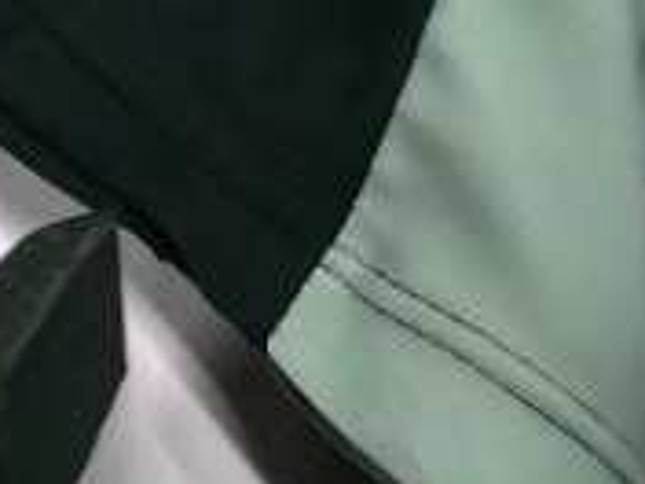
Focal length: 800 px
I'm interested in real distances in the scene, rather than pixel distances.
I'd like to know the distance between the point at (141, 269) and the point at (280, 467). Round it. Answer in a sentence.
The distance from the point at (141, 269) to the point at (280, 467) is 3 centimeters.

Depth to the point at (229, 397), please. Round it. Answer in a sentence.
The camera is separated from the point at (229, 397) by 12 centimeters.

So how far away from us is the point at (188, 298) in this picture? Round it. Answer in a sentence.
From the look of it, the point at (188, 298) is 11 centimeters from the camera.

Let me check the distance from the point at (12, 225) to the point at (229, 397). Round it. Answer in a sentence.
A straight line from the point at (12, 225) to the point at (229, 397) would be 4 centimeters long.

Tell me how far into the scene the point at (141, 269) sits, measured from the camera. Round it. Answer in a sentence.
In camera coordinates, the point at (141, 269) has a depth of 11 centimeters.

